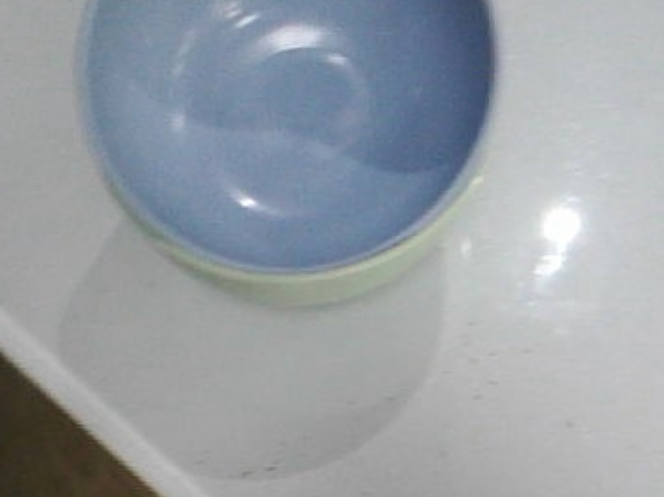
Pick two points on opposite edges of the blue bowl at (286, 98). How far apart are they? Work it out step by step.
Physical size ≈ 12.9 cm
Edge pixels: (84, 110), (488, 110)
Size in pixels = 488 - 84 = 404 px
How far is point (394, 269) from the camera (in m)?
0.309
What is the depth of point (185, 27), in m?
0.333
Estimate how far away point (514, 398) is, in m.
0.342
